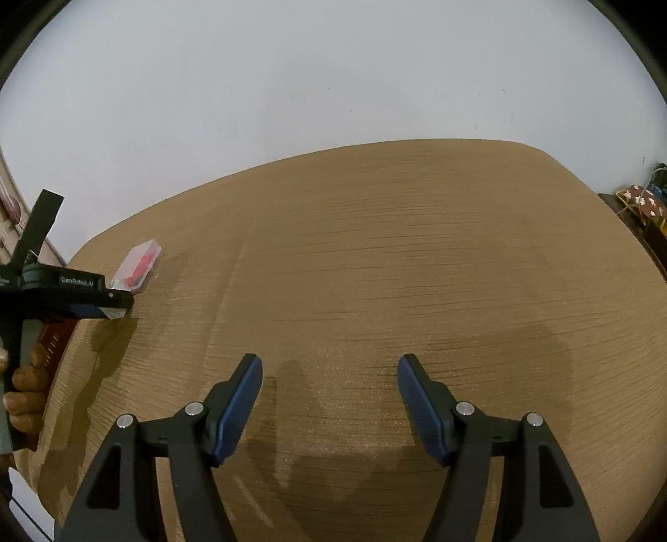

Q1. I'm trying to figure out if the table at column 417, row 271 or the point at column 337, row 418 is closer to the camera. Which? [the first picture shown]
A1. The point at column 337, row 418

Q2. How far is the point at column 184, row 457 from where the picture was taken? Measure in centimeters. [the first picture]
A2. ~5.1 cm

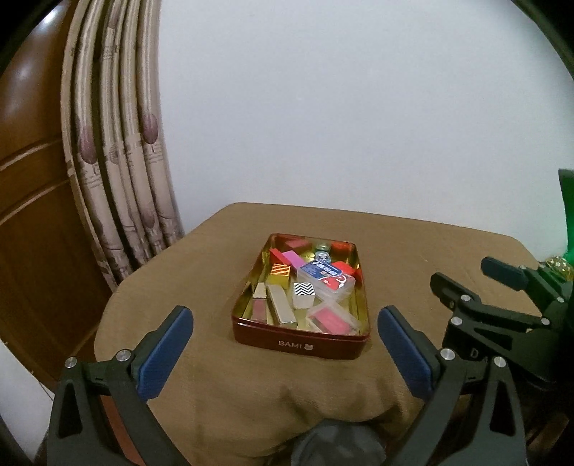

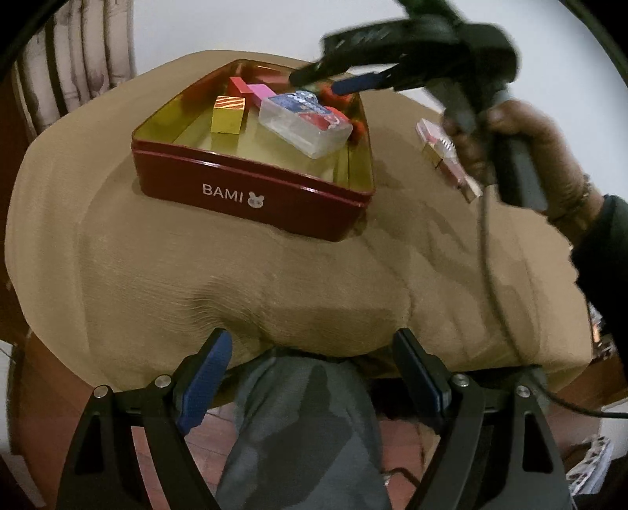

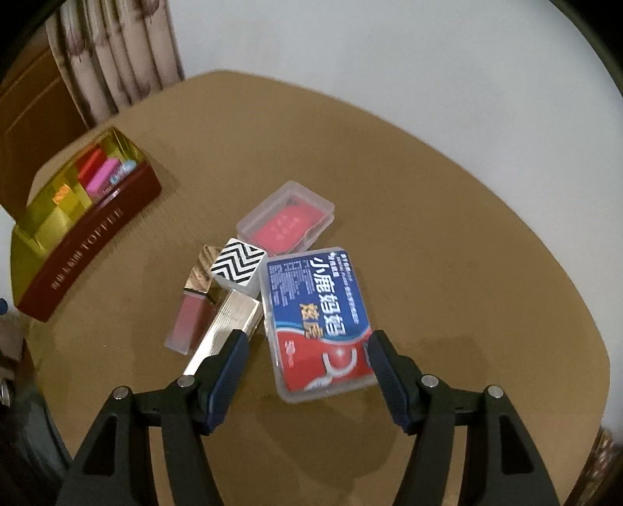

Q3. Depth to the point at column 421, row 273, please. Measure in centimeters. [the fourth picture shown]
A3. ~17.4 cm

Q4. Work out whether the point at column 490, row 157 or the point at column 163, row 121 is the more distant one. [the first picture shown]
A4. The point at column 163, row 121

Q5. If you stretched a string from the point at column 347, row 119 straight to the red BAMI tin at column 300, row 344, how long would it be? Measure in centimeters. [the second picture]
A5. ~62.3 cm

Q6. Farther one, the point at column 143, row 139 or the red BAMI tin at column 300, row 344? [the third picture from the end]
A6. The point at column 143, row 139

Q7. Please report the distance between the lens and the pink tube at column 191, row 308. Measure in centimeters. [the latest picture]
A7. ~13.8 cm

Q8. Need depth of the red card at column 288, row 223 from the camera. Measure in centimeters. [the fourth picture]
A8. ~17.4 cm

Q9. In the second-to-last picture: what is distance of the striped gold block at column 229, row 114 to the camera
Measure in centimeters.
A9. ~20.8 cm

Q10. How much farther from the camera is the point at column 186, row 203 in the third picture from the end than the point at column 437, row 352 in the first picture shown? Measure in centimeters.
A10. 74.9 cm

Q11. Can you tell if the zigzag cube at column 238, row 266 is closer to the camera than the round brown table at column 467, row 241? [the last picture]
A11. Yes

